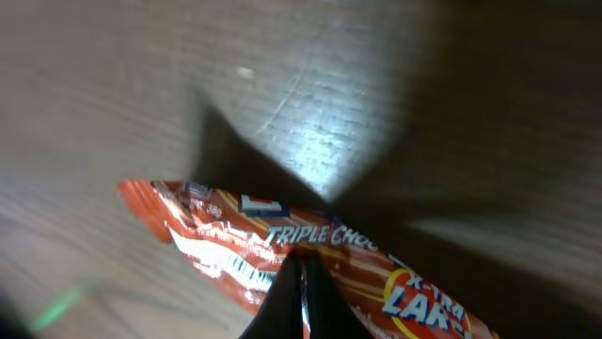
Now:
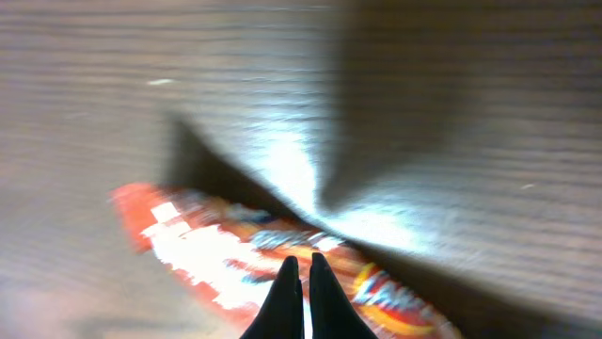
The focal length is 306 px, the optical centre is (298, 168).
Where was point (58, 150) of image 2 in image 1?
[101, 113]
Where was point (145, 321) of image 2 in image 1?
[151, 297]
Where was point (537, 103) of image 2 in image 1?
out of view
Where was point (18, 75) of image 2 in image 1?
[76, 26]
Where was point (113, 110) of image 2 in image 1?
[172, 86]
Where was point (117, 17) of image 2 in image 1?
out of view
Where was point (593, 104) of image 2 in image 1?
out of view
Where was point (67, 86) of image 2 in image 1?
[127, 49]
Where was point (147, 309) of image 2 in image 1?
[156, 287]
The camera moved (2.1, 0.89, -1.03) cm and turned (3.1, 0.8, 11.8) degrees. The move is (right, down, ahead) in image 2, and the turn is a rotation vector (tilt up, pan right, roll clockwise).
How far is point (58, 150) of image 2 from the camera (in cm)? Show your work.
Same point in image 1: (101, 113)
Lens distortion: small
Corrected for the turn = (101, 113) rotated by (-3.1, -0.8, -11.8) degrees = (90, 171)
Disparity in x = 90 - 58 = 32 px
Pixels from centre = 90 - 298 = -208 px
Depth = (focal length × move right - pixels from centre × move ahead) / disparity = (306 × 2.1 - (-208) × (-1.03)) / 32 = (642.6 - 214.24) / 32 = 428.36 / 32 = 13.4 cm
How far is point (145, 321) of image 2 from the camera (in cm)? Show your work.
Same point in image 1: (151, 297)
Lens distortion: small
Corrected for the turn = (151, 297) rotated by (-3.1, -0.8, -11.8) degrees = (174, 347)
Disparity in x = 174 - 145 = 29 px
Pixels from centre = 174 - 298 = -124 px
Depth = (focal length × move right - pixels from centre × move ahead) / disparity = (306 × 2.1 - (-124) × (-1.03)) / 29 = (642.6 - 127.72) / 29 = 514.88 / 29 = 17.8 cm
